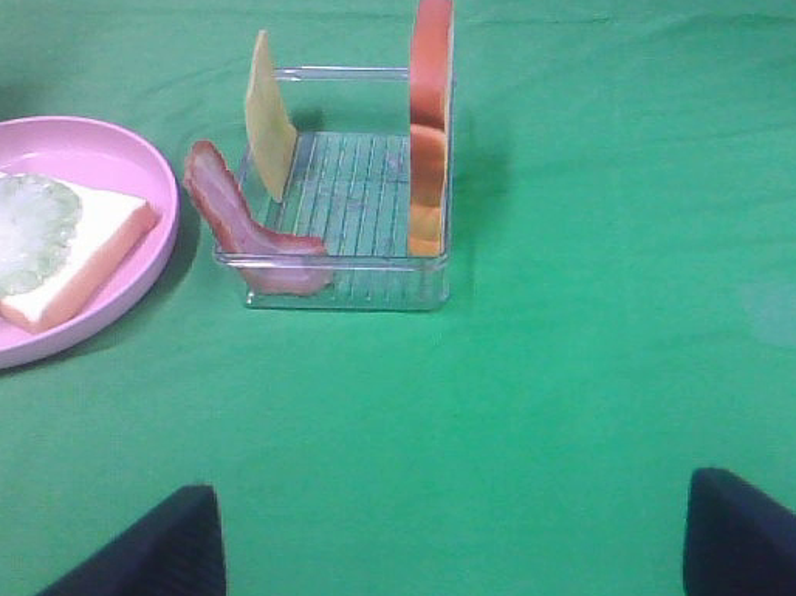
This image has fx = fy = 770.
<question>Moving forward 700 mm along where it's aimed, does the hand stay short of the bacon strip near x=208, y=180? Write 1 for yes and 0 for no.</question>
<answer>0</answer>
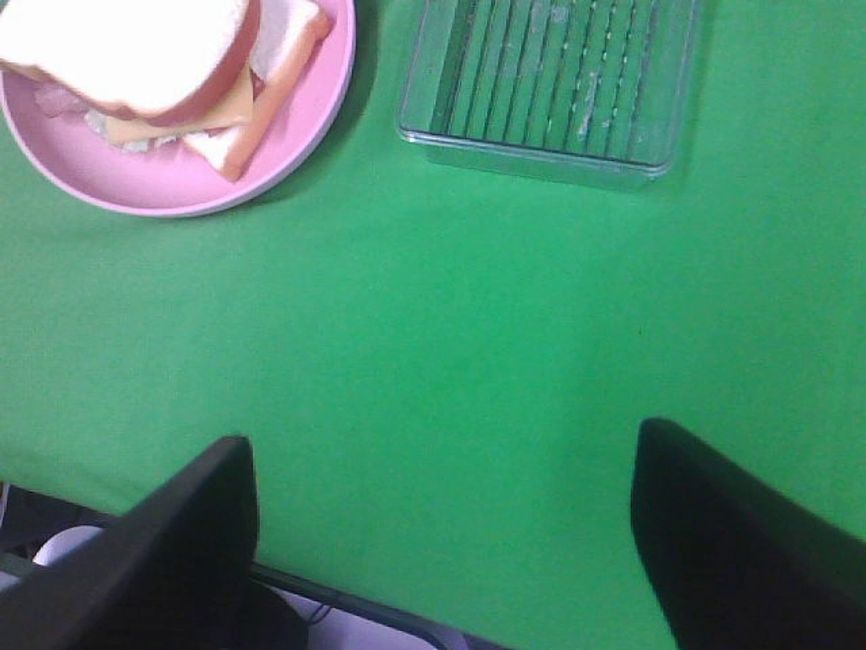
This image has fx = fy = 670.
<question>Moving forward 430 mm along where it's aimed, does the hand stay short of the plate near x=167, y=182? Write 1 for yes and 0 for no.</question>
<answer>0</answer>
